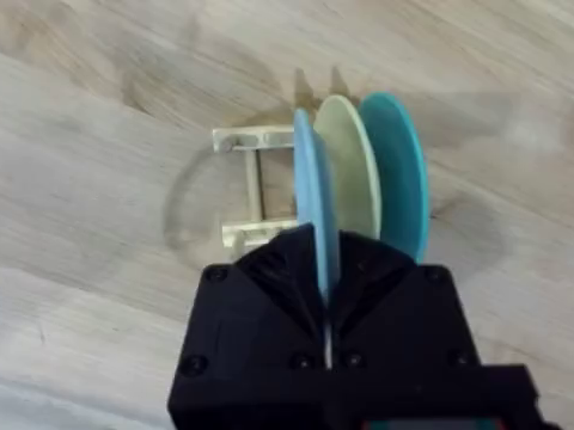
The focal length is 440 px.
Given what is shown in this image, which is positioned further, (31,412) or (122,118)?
(31,412)

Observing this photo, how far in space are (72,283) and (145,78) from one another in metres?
0.156

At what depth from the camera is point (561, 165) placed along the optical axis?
331 millimetres

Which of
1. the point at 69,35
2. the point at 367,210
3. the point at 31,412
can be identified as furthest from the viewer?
the point at 31,412

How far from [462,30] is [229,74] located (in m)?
0.171

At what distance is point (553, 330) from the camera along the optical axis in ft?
1.177

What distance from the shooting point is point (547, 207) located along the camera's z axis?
337mm

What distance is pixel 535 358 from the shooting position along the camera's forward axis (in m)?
0.363

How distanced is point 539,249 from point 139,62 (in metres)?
0.336

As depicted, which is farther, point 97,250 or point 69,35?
point 97,250

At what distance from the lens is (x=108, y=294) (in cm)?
33.3

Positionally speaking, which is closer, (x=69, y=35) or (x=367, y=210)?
(x=367, y=210)

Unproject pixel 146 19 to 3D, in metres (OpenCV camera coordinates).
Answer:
(-0.093, -0.130, 0.297)

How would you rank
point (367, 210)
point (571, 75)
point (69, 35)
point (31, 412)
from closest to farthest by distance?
point (367, 210)
point (69, 35)
point (571, 75)
point (31, 412)

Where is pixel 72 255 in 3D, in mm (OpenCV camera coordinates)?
(-152, 28, 326)

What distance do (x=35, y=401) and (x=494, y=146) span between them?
0.399 meters

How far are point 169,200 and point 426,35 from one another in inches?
8.66

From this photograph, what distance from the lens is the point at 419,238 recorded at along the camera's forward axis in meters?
0.217

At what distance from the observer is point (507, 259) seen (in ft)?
1.128

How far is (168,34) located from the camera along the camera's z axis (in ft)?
0.981

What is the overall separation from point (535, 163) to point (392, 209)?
0.175 meters

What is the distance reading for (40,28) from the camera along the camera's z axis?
0.969 feet

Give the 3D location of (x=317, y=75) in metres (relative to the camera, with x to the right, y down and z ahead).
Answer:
(0.022, -0.099, 0.308)
